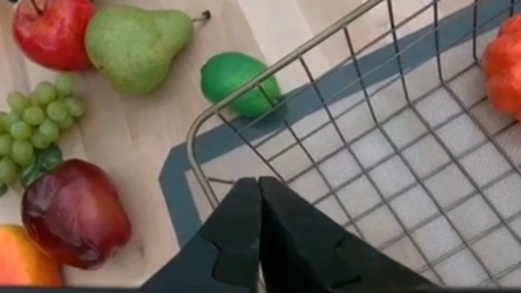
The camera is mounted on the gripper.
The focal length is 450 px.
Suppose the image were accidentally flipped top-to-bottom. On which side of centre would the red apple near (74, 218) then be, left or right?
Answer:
Left.
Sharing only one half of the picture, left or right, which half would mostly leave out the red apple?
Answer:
Right.
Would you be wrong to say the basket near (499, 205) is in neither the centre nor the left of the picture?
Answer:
No.
